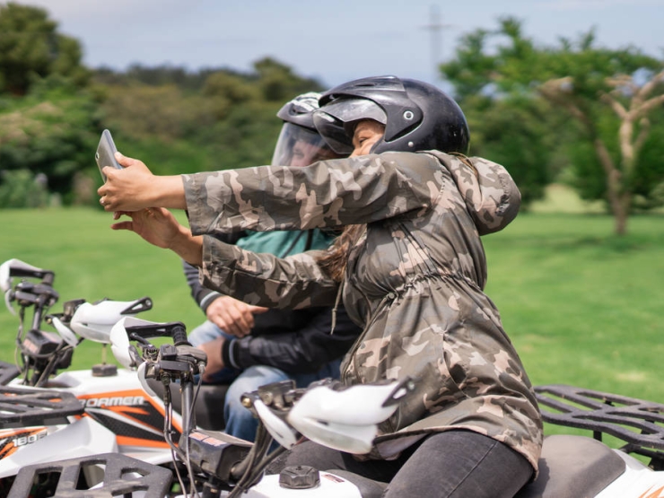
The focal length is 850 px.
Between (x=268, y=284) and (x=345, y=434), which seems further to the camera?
(x=268, y=284)

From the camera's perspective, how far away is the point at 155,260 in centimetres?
1937

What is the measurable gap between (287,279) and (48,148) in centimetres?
5065

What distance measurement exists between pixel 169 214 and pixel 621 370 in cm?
686

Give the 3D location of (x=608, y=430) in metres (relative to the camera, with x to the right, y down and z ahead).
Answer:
(0.99, 0.65, 3.04)

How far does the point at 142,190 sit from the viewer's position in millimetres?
2241

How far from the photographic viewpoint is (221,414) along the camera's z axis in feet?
12.2

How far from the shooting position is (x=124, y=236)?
25.2 m

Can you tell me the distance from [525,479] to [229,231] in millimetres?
1069

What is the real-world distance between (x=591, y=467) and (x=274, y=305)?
1201 millimetres

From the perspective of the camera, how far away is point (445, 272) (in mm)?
2492

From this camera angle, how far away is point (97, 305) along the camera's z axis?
308cm

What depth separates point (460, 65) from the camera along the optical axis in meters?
23.5

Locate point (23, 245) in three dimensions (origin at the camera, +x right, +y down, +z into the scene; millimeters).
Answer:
(-7642, -89, 21093)

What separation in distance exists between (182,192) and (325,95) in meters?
0.94

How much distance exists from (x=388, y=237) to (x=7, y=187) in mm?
44907

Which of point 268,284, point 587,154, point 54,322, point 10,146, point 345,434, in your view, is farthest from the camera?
point 10,146

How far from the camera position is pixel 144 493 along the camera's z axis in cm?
247

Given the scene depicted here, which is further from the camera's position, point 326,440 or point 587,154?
point 587,154

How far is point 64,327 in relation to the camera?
347 cm

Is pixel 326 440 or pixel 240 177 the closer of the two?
pixel 326 440

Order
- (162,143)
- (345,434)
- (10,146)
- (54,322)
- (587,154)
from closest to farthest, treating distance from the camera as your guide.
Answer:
(345,434)
(54,322)
(587,154)
(10,146)
(162,143)

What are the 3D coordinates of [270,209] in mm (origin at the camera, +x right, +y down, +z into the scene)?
(-169, -109, 2349)
